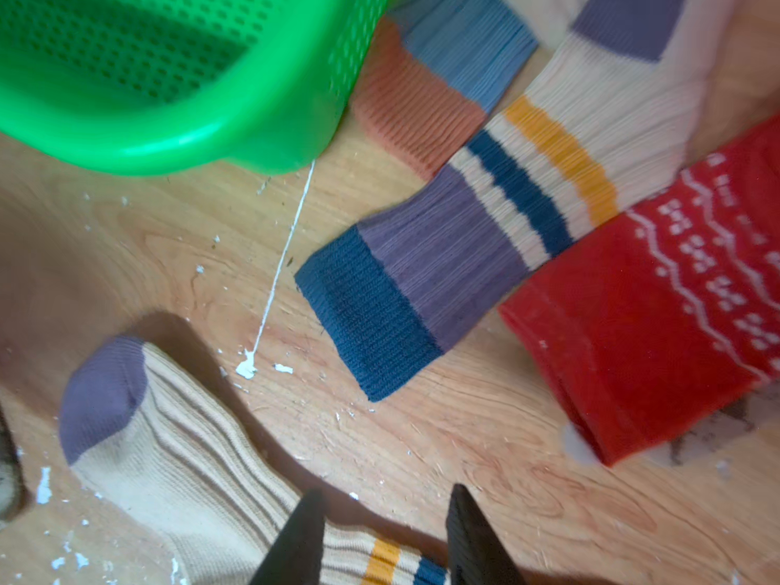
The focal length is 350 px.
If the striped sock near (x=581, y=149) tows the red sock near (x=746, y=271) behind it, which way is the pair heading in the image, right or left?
Left.
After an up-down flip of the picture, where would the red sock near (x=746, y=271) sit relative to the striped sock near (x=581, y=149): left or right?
Right.
